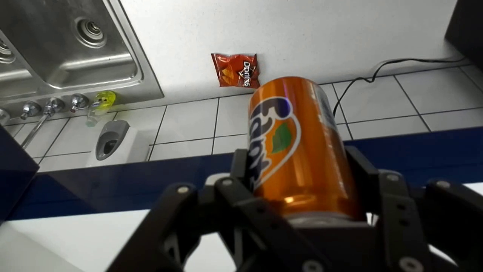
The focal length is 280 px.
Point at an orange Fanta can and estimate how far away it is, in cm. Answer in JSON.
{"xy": [298, 151], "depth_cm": 13.4}
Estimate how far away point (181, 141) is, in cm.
88.4
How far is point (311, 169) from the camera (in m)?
0.13
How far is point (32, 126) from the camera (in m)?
1.09
